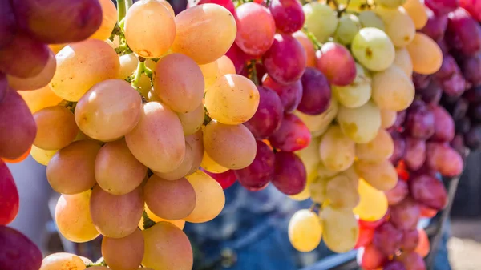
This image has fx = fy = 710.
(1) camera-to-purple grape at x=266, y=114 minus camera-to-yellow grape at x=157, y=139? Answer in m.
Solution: I'd say 0.069 meters.
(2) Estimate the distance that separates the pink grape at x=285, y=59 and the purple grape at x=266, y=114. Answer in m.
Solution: Close to 0.029 meters.
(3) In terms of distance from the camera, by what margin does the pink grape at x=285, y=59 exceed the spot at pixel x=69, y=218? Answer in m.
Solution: About 0.047 meters further away.
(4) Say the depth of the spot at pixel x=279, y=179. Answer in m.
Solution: Its depth is about 0.384 meters.
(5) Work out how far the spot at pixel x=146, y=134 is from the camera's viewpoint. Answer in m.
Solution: Depth: 0.273 meters.
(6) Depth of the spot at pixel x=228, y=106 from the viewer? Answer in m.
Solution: 0.299 meters from the camera.
